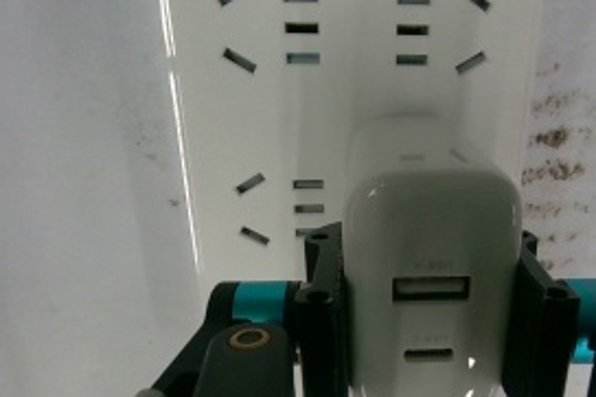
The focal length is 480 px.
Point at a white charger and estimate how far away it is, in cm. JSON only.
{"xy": [432, 213], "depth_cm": 8.4}
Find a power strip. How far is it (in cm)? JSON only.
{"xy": [294, 69], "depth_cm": 10.9}
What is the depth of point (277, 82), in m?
0.110
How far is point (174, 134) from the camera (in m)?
0.140
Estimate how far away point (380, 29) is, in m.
0.108
